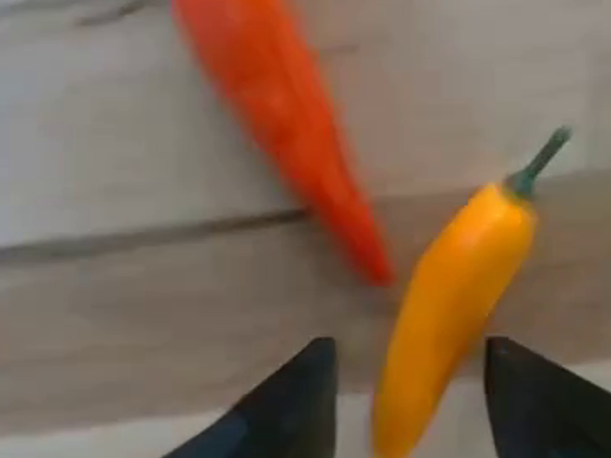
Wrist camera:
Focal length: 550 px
> Which one is the hand closer to, the yellow-orange pepper at pixel column 448, row 307 or the orange carrot at pixel column 280, row 88? Reply in plain English.
That would be the yellow-orange pepper.
